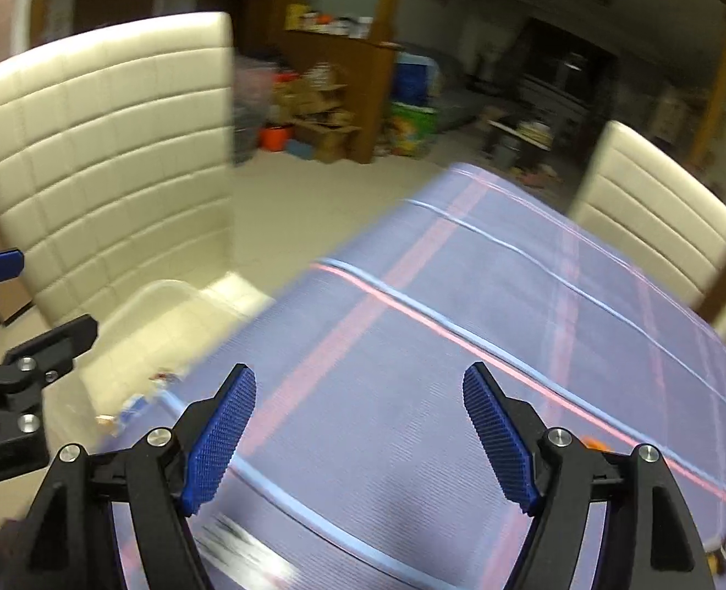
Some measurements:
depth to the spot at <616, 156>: 485 millimetres
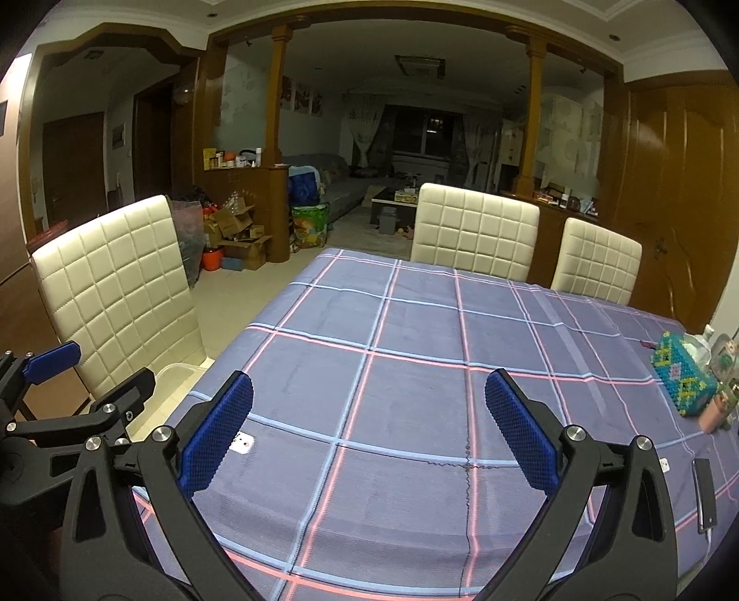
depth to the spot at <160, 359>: 591 millimetres
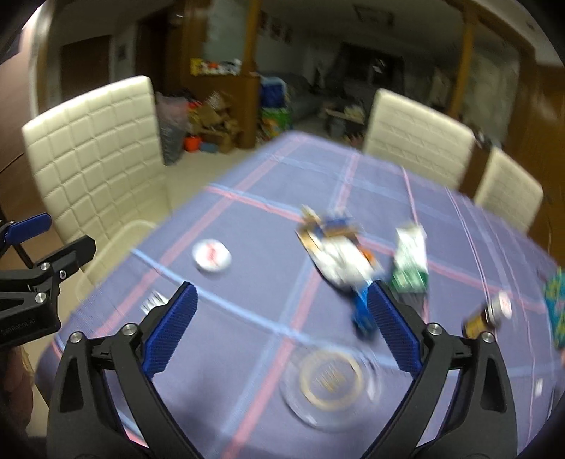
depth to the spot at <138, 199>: 555 millimetres
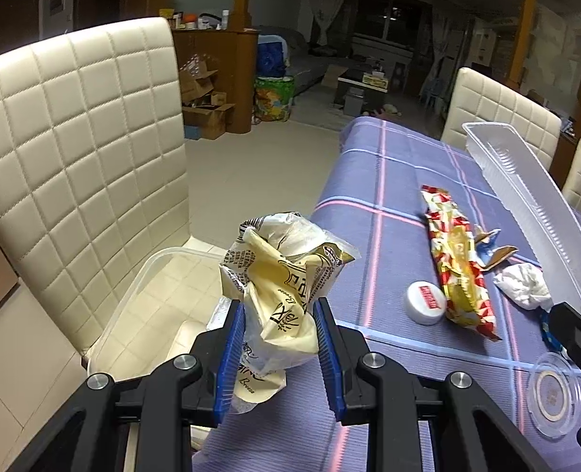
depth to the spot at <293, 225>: 120 millimetres
